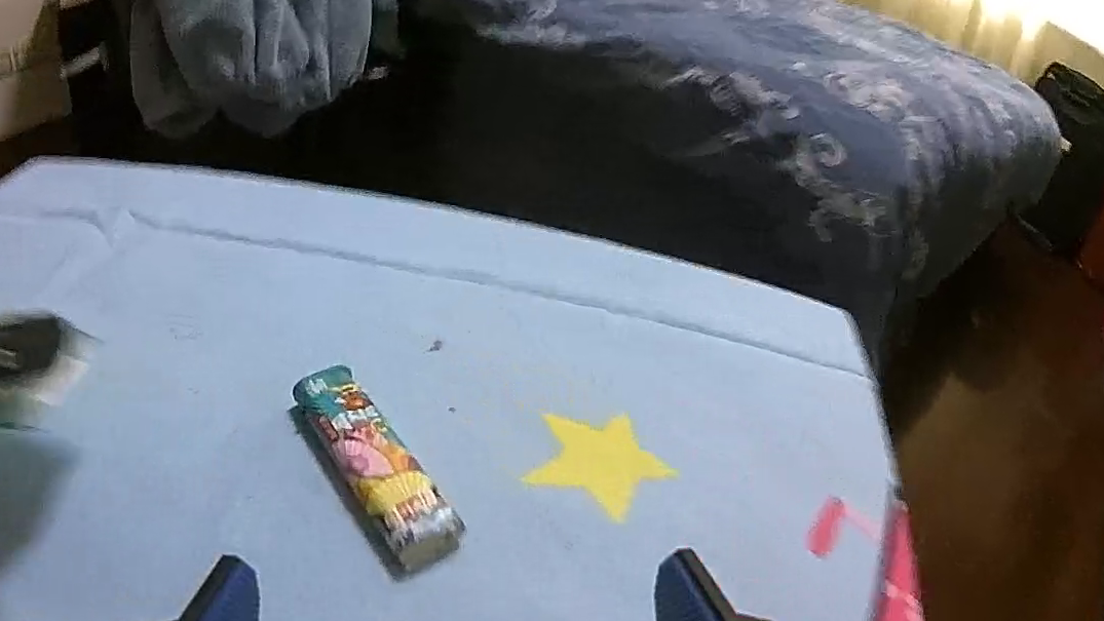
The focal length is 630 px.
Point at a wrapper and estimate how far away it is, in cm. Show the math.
Position in the image: (379, 468)
Endpoints: (344, 486), (406, 447)
Span in the image = √((406 - 344)² + (486 - 447)²) = 73 px
Actual span ≈ 2.3 cm
Distance from the camera = focal length · actual span / span in the image = 630 · 2.3 / 73 = 19.8 cm
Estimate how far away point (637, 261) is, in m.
0.30
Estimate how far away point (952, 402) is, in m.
0.99
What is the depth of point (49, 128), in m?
1.61
